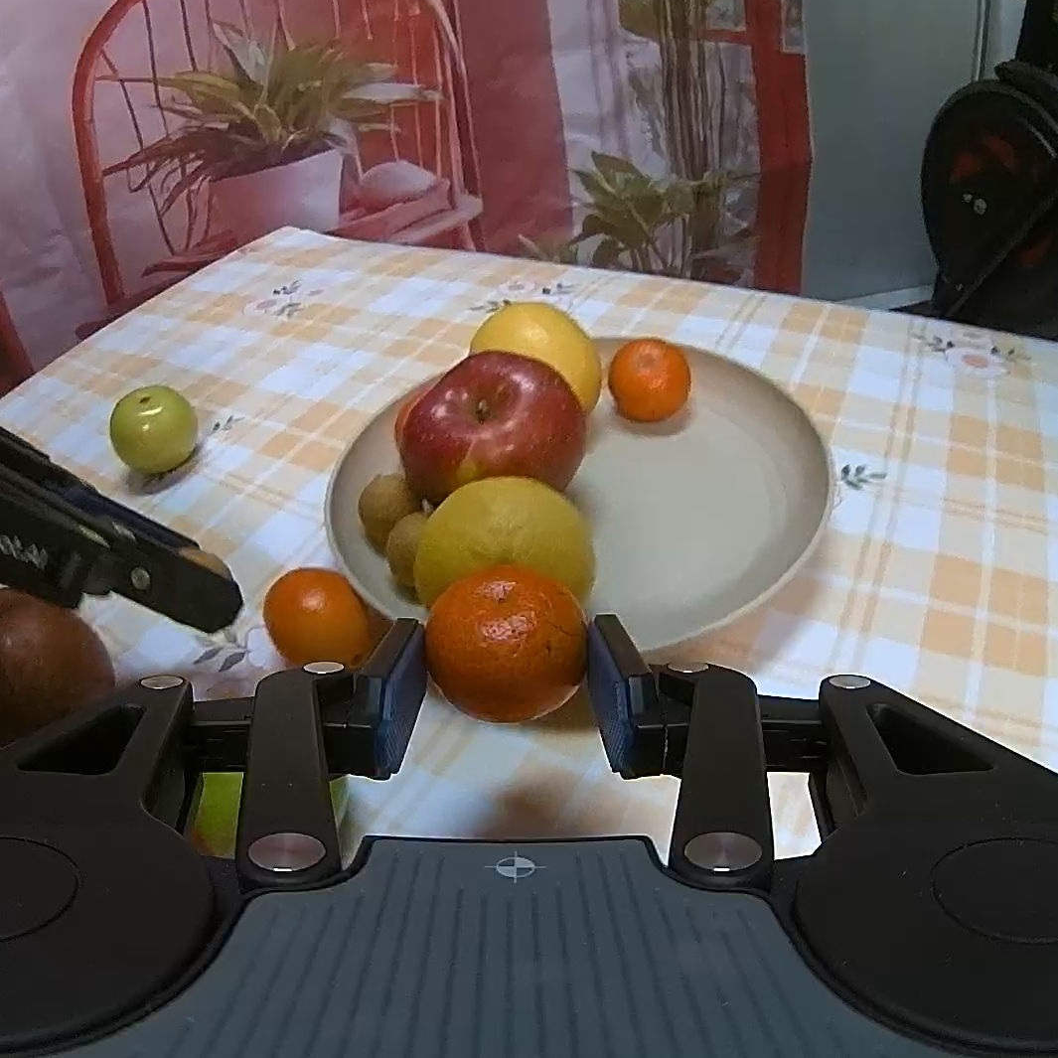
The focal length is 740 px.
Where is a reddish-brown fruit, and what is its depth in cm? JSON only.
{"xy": [35, 666], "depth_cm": 20.0}
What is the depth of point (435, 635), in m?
0.14
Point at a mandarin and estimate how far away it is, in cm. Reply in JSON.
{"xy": [506, 642], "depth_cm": 13.1}
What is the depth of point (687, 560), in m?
0.26
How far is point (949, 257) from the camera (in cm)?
121.2
